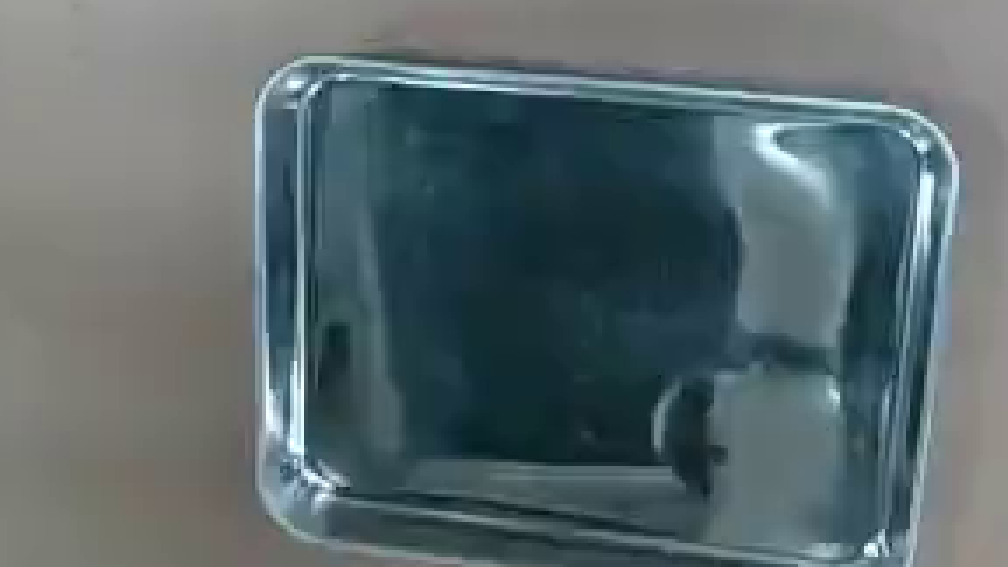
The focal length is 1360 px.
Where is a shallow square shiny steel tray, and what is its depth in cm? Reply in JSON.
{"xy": [600, 323], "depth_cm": 53.6}
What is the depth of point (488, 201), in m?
0.532
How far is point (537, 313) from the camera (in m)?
0.539
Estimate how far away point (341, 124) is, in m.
0.534
